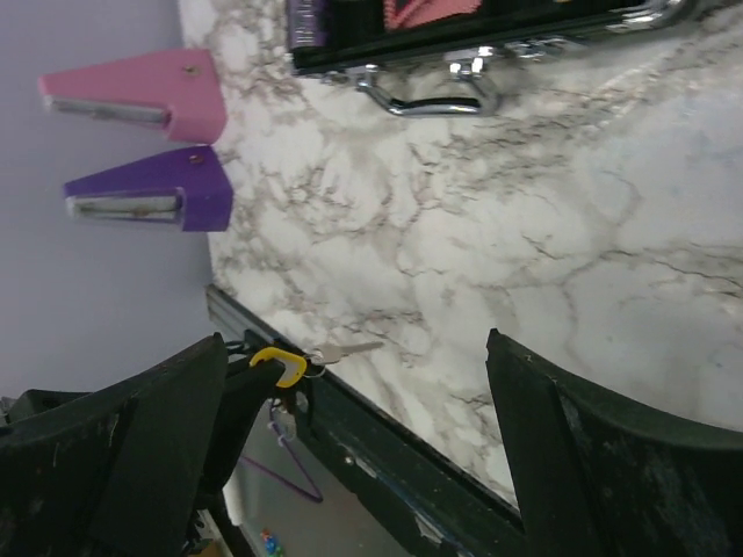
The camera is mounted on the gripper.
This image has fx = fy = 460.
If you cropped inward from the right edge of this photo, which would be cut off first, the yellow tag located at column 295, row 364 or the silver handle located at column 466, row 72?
the silver handle

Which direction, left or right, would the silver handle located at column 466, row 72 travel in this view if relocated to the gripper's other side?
left

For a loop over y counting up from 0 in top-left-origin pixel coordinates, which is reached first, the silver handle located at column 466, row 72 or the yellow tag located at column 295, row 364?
the silver handle

